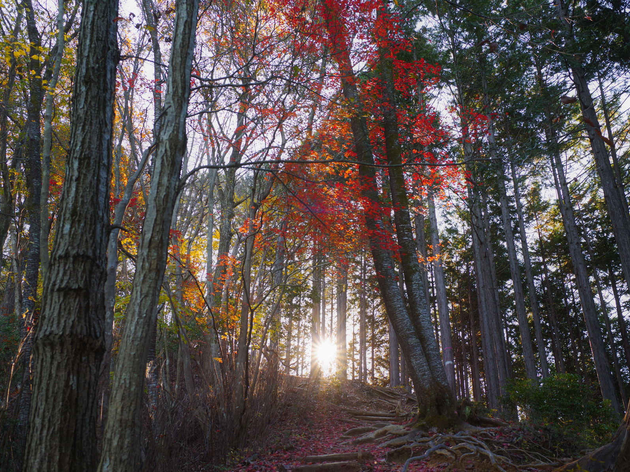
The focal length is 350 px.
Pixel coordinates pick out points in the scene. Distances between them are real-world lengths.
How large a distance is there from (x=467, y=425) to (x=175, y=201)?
5450 mm

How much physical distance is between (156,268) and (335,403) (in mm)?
9878

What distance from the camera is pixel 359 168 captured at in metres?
8.02

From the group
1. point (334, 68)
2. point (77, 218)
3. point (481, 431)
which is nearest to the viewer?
point (77, 218)

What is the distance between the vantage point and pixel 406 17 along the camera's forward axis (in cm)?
656

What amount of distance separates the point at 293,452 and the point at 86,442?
4.13 m

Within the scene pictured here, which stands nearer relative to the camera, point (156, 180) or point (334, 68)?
point (156, 180)

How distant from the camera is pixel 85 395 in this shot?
2.26 metres

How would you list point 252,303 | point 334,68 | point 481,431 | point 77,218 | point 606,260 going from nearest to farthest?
1. point 77,218
2. point 481,431
3. point 252,303
4. point 334,68
5. point 606,260

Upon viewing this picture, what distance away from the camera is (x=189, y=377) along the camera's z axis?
6028mm

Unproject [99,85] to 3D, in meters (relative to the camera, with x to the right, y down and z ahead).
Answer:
(-1.63, -1.14, 2.69)

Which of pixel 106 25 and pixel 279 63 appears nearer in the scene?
pixel 106 25

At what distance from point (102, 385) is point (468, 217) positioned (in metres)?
10.8

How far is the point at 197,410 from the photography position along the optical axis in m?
5.00

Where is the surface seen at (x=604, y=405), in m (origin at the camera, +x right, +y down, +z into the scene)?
(4.45, 2.61, 5.26)

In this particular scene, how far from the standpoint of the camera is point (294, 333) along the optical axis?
22305mm

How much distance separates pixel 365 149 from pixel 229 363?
5.12m

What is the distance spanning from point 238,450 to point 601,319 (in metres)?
18.2

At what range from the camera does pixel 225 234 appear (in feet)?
30.0

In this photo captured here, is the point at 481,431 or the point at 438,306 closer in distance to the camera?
the point at 481,431

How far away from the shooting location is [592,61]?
29.4ft

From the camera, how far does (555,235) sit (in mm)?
15839

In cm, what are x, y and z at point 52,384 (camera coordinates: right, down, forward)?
(-161, 91, 219)
